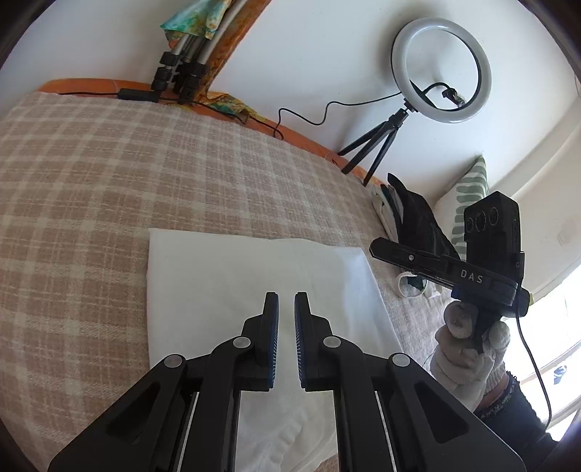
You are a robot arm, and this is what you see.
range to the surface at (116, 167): 155 mm
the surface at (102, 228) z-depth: 125 mm
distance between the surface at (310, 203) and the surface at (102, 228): 248 mm
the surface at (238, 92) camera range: 330 mm
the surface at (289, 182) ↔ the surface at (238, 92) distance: 209 mm
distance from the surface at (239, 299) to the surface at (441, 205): 901 mm
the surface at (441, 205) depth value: 740 mm
